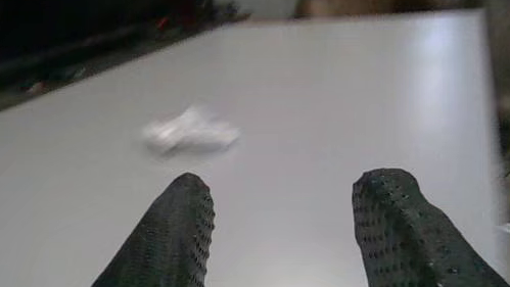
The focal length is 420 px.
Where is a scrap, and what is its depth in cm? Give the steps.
Location: (190, 131)
Opposite edges: (141, 134), (235, 126)
Size in the image = √((235 - 141)² + (134 - 126)²) = 94 px
Physical size ≈ 10.3 cm
Depth = focal length · physical size / size in the image = 420 · 10.3 / 94 = 46.0 cm
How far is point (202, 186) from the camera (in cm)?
9.6
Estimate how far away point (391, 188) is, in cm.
8.4
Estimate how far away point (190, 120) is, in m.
0.453
